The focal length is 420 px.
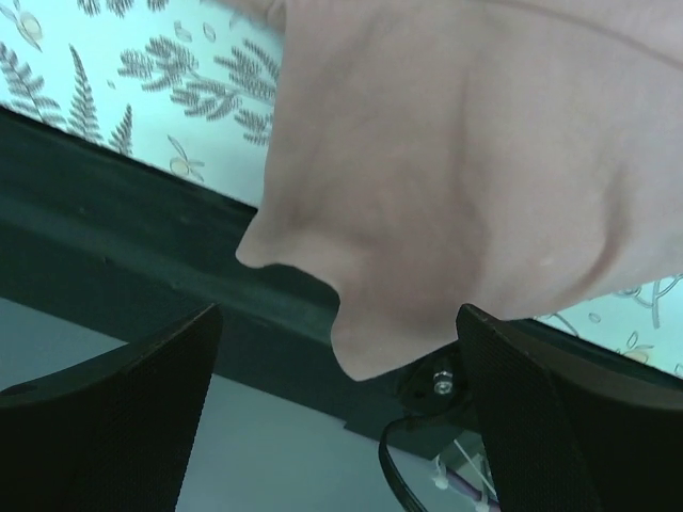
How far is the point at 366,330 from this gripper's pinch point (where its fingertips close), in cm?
4.7

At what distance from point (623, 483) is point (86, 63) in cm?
20.8

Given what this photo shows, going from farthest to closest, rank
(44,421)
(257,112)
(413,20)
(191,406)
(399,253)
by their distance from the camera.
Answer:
(399,253) → (257,112) → (413,20) → (191,406) → (44,421)

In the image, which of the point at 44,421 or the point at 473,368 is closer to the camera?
the point at 44,421

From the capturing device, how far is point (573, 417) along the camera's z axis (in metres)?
0.07

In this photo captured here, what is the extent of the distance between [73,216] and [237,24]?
129 millimetres

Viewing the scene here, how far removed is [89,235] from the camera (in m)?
0.21

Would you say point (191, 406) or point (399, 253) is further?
point (399, 253)

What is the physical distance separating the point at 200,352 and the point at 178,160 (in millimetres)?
95

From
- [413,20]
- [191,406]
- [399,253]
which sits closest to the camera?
[191,406]

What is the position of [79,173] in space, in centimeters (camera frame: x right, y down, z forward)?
(-12.2, -4.1, 19.3)

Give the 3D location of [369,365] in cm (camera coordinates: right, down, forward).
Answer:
(1.2, 4.6, 18.6)

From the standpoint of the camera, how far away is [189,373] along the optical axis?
11.8cm

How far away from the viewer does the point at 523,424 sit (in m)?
0.10

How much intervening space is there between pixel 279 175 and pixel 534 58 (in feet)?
0.34

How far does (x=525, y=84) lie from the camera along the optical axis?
0.480 ft

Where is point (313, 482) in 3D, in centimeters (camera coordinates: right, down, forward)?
(-2.2, 16.9, 31.7)

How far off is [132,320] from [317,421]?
0.13m

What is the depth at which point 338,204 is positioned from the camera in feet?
0.60

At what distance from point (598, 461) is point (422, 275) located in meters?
0.13

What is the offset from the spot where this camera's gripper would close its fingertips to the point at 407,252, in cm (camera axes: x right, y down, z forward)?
(3.0, -2.3, 3.7)

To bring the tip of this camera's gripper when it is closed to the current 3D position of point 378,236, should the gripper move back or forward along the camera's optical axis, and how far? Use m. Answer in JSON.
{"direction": "forward", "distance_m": 0.036}

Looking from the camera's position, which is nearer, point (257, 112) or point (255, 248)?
point (257, 112)

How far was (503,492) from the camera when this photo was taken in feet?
0.35

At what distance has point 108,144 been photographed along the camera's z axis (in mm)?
182

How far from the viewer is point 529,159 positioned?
0.16 metres

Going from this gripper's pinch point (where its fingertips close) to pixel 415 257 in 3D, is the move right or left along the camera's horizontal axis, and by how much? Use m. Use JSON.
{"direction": "right", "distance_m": 0.034}
